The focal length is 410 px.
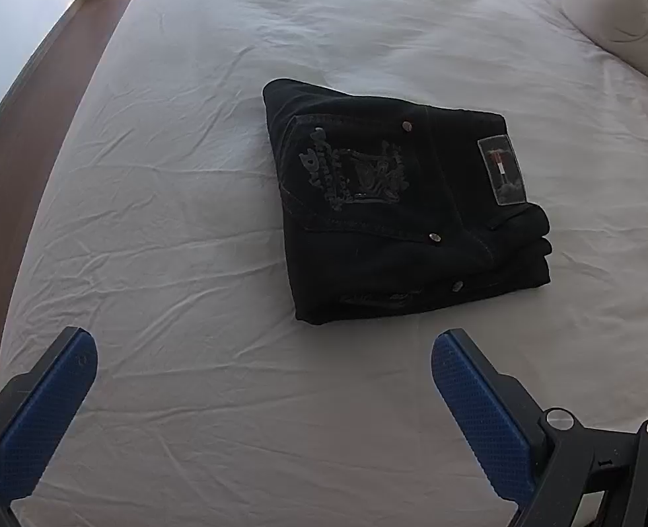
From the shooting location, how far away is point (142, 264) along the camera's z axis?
0.267 m

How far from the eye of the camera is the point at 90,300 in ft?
0.798

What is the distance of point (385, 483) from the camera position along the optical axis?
224 mm

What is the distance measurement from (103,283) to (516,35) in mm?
823

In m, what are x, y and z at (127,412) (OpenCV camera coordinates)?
(-0.115, 0.094, 0.216)

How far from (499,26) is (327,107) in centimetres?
59.6

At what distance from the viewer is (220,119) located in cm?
35.9

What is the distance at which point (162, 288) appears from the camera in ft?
0.861

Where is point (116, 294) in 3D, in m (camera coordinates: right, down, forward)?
(-0.138, 0.024, 0.251)

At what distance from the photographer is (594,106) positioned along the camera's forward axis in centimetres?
56.1

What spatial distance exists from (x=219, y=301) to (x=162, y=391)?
0.072 m

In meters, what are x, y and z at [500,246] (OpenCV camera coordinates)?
(0.138, -0.010, 0.300)

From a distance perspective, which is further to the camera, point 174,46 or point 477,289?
point 174,46

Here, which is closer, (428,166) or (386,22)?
(428,166)

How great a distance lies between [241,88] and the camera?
392 mm

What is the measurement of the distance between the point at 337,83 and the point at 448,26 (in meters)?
0.343

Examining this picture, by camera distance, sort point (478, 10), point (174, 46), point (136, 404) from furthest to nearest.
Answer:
point (478, 10), point (174, 46), point (136, 404)

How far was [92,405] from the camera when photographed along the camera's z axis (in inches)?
8.36

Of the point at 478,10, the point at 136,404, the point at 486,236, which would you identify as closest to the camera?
the point at 136,404

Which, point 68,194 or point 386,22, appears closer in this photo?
point 68,194

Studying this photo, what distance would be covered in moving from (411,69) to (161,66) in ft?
1.024

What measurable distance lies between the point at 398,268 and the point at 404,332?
0.151ft

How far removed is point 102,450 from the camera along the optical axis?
0.200 meters
